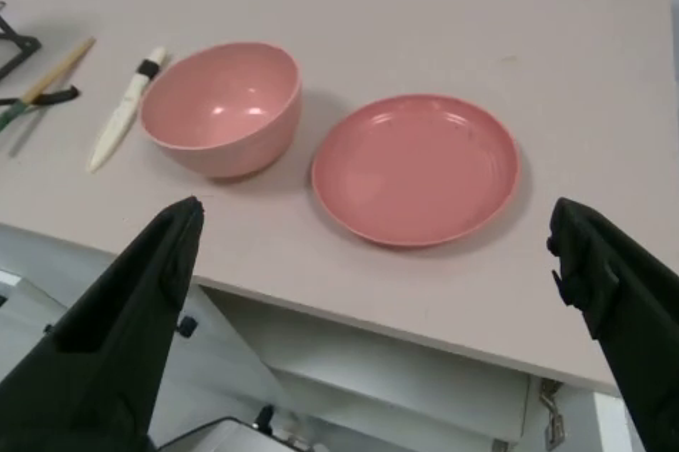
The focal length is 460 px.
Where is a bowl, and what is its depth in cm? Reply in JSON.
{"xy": [218, 114], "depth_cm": 46.8}
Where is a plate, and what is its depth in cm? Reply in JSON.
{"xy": [415, 161], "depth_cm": 41.0}
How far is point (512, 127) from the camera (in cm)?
41.9
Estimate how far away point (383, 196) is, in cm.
39.5
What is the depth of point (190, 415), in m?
1.075
